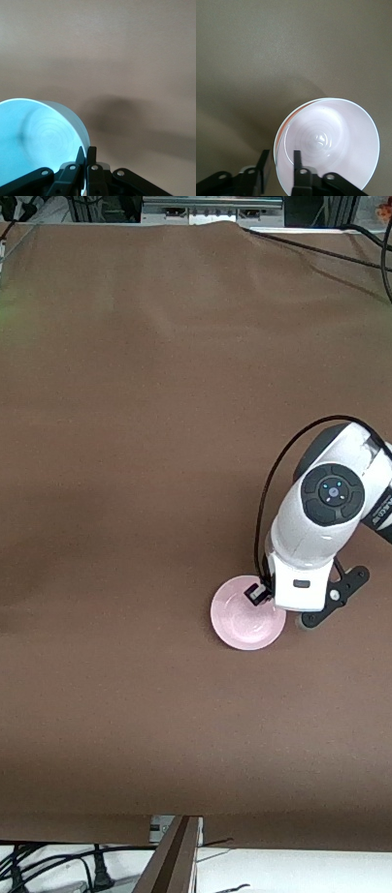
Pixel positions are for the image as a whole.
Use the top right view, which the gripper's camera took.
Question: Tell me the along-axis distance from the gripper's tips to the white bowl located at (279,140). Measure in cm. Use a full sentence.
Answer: The approach depth from the fingertips to the white bowl located at (279,140) is about 3.0 cm.

